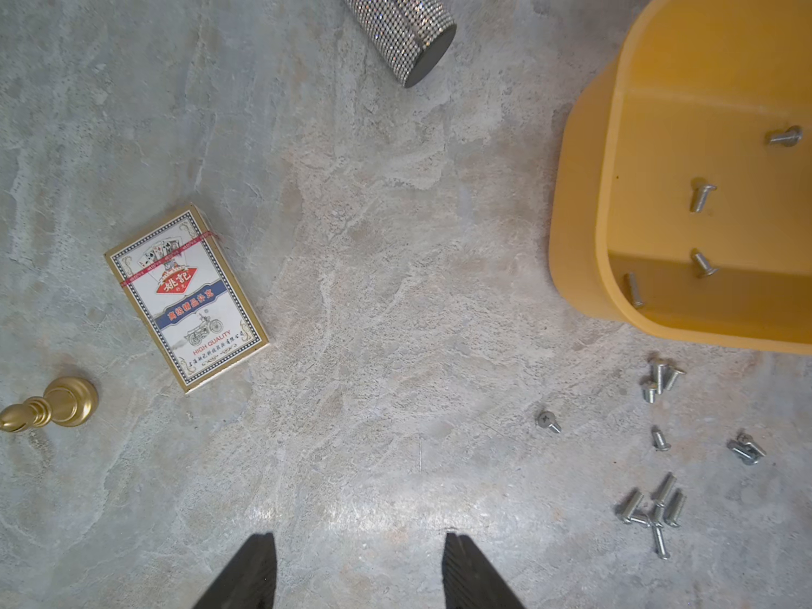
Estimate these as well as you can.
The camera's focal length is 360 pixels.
Q: I need the distance between the fingertips and the glittery silver tube. Reply in plain English.
A: I estimate 22.3 centimetres.
